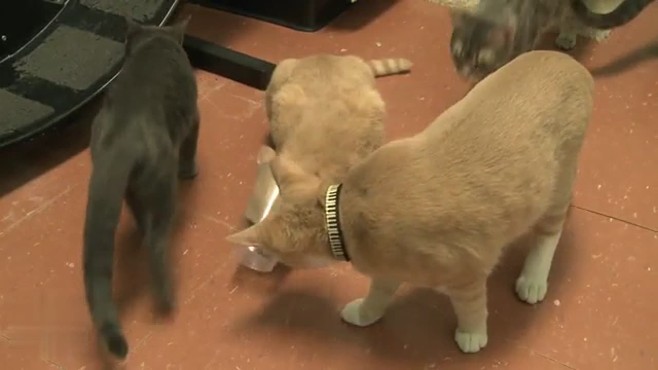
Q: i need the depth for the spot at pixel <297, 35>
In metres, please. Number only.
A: 1.98
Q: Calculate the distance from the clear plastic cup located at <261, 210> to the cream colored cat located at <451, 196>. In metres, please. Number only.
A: 0.36
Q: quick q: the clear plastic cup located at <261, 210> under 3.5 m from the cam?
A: Yes
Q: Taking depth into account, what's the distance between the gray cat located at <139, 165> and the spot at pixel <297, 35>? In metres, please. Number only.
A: 0.65
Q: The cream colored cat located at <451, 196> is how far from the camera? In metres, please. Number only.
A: 1.27
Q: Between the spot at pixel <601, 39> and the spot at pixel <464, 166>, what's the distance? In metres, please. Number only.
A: 0.78
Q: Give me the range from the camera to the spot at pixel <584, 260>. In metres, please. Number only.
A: 1.53
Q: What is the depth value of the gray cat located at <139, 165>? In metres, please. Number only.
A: 1.40
